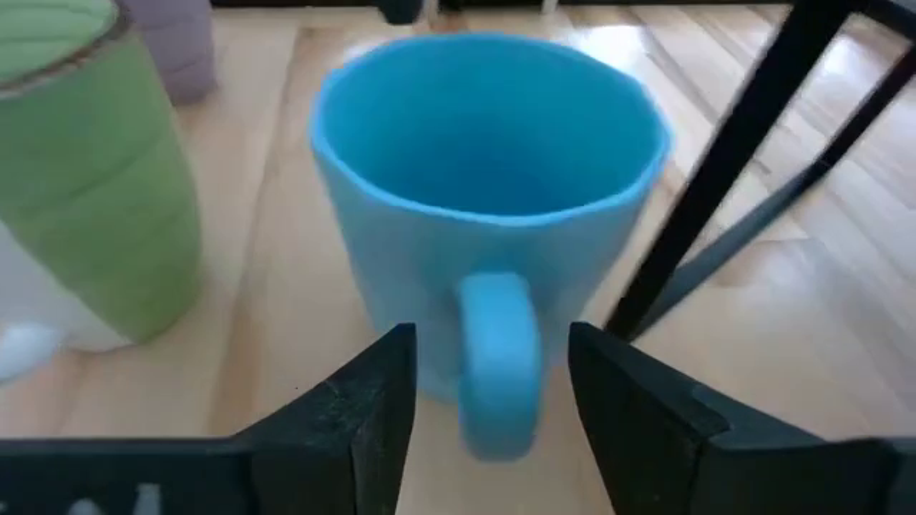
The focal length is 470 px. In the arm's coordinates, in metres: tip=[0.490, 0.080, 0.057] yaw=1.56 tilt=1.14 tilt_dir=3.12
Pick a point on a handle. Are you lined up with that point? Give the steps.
Handle: at (498, 356)
Going straight down, the gripper lands at: (499, 339)
Error right in the picture: about -0.003 m
Error up in the picture: about -0.016 m
Picture right, in the arm's axes = (cos(yaw), sin(yaw)) = (cos(1.56), sin(1.56)) = (0.011, 1.000)
Picture up, in the arm's axes = (-sin(yaw), cos(yaw)) = (-1.000, 0.011)
Move = error right * picture right + error up * picture up = -0.003 * (0.011, 1.000) + (-0.016) * (-1.000, 0.011) = (0.016, -0.003) m
Goal = tip + move = (0.490, 0.080) + (0.016, -0.003) = (0.506, 0.077) m
Length of the move = sqrt(0.016^2 + (-0.003)^2) = 0.016 m
Lined up (within 0.02 m)? 0.016 < 0.02, so yes
